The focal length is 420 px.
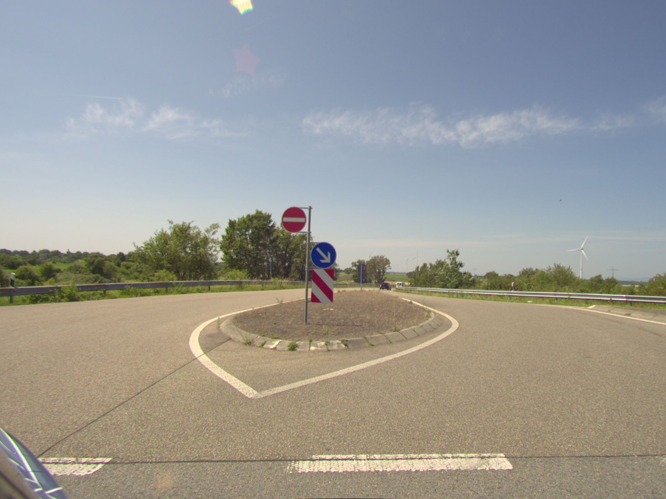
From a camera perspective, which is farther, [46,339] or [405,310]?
[405,310]

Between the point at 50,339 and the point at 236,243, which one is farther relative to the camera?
the point at 236,243

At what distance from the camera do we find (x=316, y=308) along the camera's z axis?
43.4ft

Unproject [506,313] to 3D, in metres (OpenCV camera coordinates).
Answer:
(5.63, 2.01, 13.25)

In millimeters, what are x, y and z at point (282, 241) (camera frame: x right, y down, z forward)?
(-5968, -900, 49121)

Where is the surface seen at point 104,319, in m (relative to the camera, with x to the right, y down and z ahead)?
(-6.05, 1.79, 11.28)

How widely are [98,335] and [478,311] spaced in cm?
1091

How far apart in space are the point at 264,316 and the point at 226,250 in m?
34.2

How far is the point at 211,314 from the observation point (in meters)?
12.8

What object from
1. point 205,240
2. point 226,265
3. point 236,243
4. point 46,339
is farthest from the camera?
point 226,265

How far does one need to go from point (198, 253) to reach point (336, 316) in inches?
963

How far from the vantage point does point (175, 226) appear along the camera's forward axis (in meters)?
32.2

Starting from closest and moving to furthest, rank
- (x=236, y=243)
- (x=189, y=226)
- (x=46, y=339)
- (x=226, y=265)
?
(x=46, y=339) → (x=189, y=226) → (x=236, y=243) → (x=226, y=265)

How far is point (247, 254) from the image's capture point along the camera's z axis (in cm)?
4355

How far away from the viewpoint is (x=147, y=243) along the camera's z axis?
3115 cm

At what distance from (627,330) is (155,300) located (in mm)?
16736

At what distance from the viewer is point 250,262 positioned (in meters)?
45.4

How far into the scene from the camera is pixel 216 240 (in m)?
37.4

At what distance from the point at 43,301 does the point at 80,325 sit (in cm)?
806

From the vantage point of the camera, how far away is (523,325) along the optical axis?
33.9 feet

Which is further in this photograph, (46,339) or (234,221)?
(234,221)

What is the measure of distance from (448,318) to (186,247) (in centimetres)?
2457

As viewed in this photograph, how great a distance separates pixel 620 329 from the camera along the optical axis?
9.61 meters
